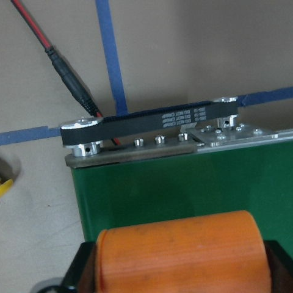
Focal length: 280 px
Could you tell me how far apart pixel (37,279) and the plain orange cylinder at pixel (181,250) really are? around 195 millimeters
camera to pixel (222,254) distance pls around 130 millimeters
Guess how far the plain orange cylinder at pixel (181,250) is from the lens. around 133 millimeters
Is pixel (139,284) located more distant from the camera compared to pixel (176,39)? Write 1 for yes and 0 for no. 0
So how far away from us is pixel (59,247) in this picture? around 262 millimeters
